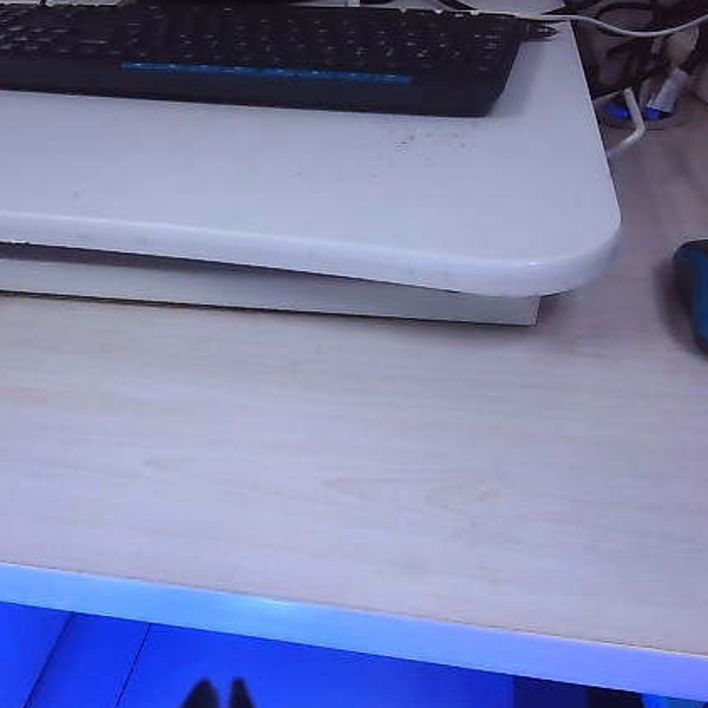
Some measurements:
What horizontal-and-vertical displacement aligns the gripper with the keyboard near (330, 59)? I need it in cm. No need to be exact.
Right: 2 cm and up: 1 cm
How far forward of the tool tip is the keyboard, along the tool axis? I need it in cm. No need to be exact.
Approximately 42 cm
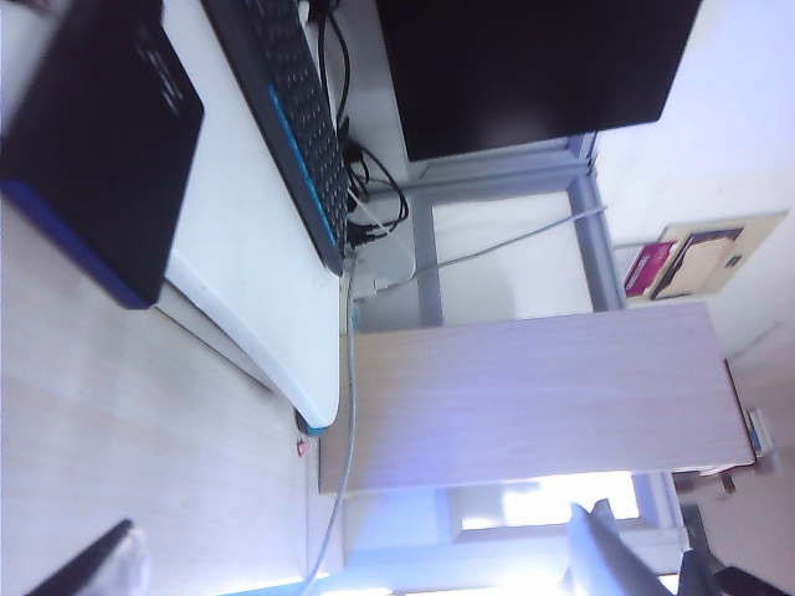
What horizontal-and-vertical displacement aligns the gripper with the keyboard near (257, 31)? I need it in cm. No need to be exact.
Left: 9 cm and up: 5 cm
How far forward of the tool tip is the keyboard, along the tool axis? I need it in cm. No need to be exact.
Approximately 34 cm
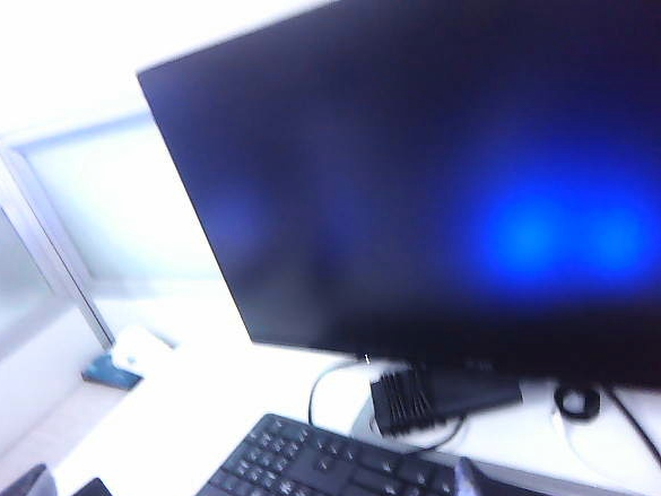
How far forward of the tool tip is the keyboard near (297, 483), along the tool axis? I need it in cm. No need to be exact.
Approximately 25 cm
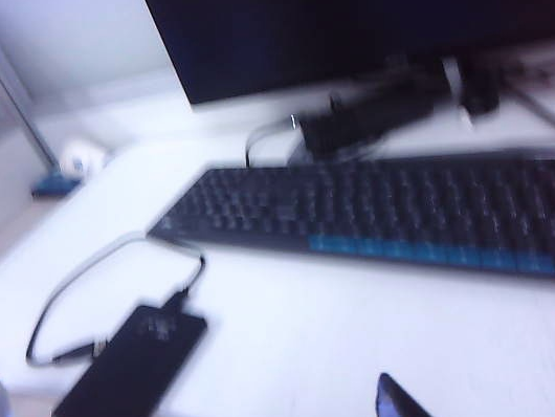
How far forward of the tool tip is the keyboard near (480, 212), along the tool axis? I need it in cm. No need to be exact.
Approximately 25 cm
